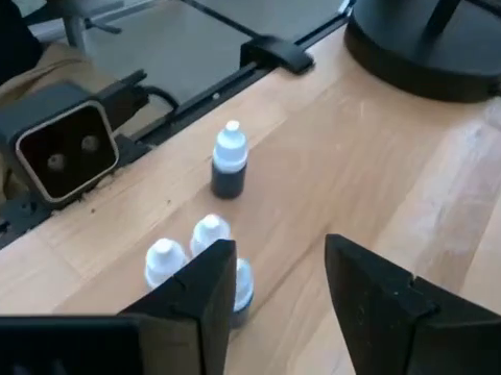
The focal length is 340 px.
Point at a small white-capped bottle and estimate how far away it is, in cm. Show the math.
Position in the image: (167, 259)
Edge pixels: (145, 273), (181, 244)
Apparent size = sqrt((181 - 145)**2 + (273 - 244)**2) = 46 px
Physical size ~ 1.8 cm
Depth = focal length * physical size / apparent size = 340 * 1.8 / 46 = 13.3 cm
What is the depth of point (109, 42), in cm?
178.0
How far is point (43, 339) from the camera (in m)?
0.036
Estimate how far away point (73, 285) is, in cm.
15.5
